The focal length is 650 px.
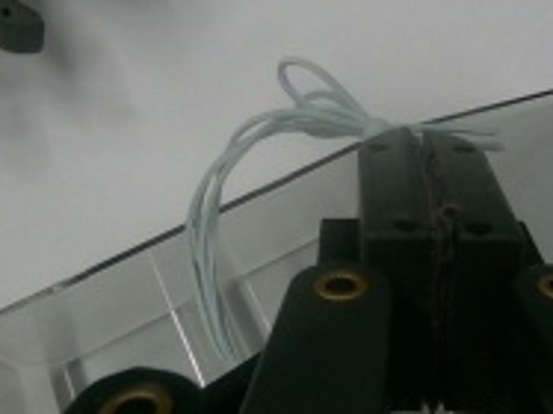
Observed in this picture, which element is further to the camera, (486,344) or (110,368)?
(110,368)

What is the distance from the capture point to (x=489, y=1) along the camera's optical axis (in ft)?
0.88

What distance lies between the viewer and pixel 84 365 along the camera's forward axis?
21.4cm

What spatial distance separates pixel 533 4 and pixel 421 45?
5.6 centimetres

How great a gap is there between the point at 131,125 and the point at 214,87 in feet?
0.12

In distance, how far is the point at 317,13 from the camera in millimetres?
278

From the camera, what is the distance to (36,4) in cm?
29.9

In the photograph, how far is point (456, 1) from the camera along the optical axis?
272 millimetres

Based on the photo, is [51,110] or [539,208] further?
[51,110]

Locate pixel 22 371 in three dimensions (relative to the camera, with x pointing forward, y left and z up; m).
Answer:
(0.211, 0.077, -0.050)

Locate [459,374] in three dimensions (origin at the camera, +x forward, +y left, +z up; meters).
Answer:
(0.081, -0.023, -0.021)

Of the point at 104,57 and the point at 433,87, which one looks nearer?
the point at 433,87

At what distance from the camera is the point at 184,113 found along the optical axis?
25.9 centimetres

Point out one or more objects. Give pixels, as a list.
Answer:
- looped pale thread [205, 220]

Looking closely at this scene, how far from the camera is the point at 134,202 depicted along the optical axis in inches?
9.54

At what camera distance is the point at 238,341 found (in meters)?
0.21

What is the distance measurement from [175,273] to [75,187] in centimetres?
6.6

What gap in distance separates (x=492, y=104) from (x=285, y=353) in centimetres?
20.4
